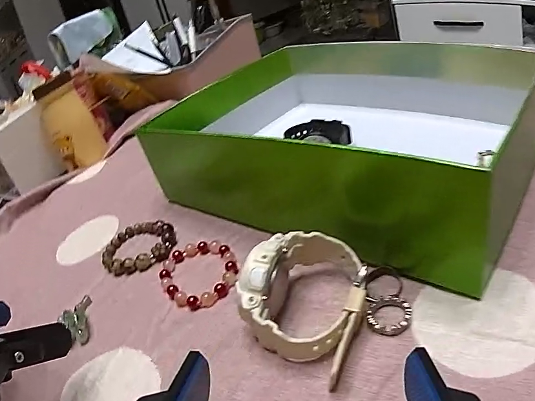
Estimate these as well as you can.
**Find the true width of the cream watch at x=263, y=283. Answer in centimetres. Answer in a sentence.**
The real-world width of the cream watch at x=263, y=283 is close to 5.9cm.

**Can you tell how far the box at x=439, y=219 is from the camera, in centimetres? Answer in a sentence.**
The estimated depth of the box at x=439, y=219 from the camera is 16.9cm.

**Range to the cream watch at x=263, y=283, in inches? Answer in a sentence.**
In camera coordinates, the cream watch at x=263, y=283 has a depth of 7.0in.

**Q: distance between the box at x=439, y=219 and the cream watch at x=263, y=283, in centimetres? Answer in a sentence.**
A straight line from the box at x=439, y=219 to the cream watch at x=263, y=283 would be 8.3cm long.

